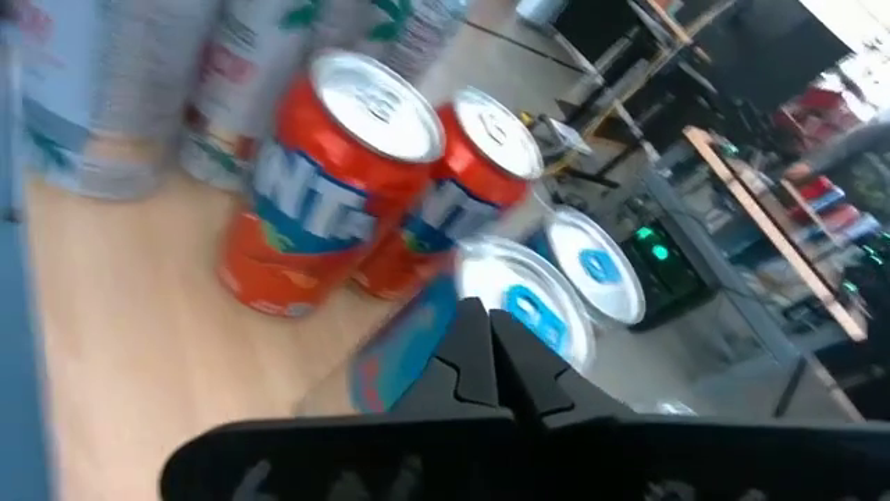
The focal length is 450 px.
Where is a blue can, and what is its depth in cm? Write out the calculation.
Location: (570, 238)
Edge pixels: (547, 216), (638, 321)
Apparent size = sqrt((638 - 547)**2 + (321 - 216)**2) = 139 px
Physical size ~ 5.2 cm
Depth = focal length * physical size / apparent size = 450 * 5.2 / 139 = 16.8 cm
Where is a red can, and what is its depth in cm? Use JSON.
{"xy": [348, 159], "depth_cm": 15.4}
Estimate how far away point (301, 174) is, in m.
0.158
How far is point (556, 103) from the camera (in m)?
3.694
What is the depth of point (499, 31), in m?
3.783
